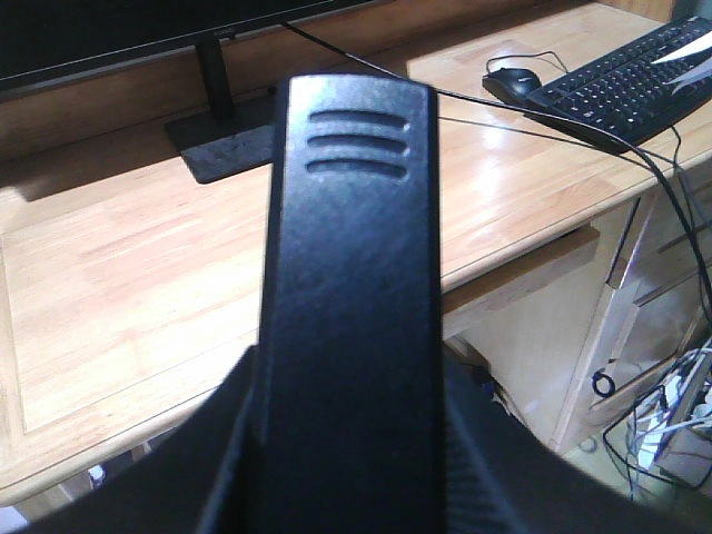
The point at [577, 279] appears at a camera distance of 33.8 inches.
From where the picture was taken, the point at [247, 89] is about 34.3 inches away.
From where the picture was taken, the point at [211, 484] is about 2.7 inches away.
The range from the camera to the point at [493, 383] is 47.7 inches.
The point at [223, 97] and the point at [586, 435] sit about 37.9 inches from each other.
